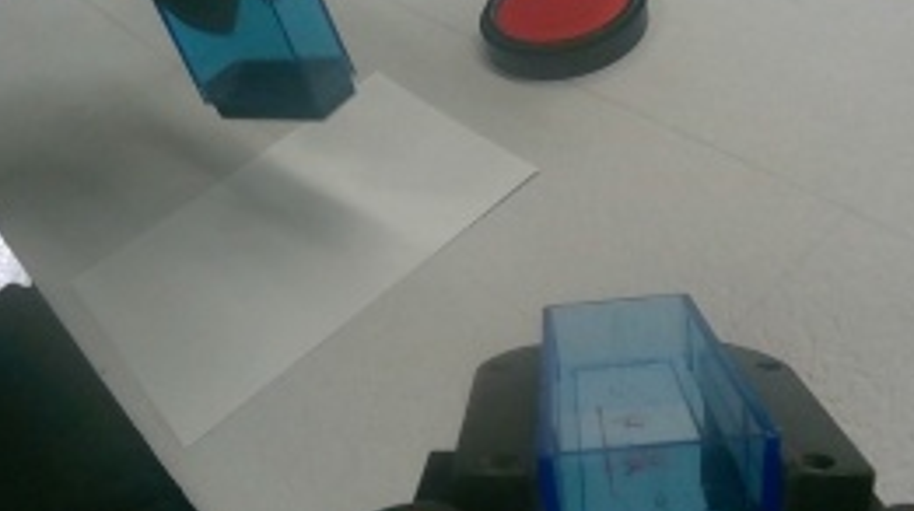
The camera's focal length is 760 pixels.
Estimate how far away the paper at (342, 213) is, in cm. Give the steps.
Physical size ~ 14.5 cm
Endpoints: (130, 362), (463, 130)
Size in pixels = sqrt((463 - 130)**2 + (362 - 130)**2) = 406 px
Depth = focal length * physical size / size in pixels = 760 * 14.5 / 406 = 27.1 cm
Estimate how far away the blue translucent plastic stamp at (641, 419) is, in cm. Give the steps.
Physical size ~ 2.5 cm
Endpoints: (541, 425), (765, 412)
Size in pixels = sqrt((765 - 541)**2 + (425 - 412)**2) = 224 px
Depth = focal length * physical size / size in pixels = 760 * 2.5 / 224 = 8.5 cm
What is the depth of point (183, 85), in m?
0.35
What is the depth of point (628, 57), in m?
0.30
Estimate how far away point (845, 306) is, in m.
0.22
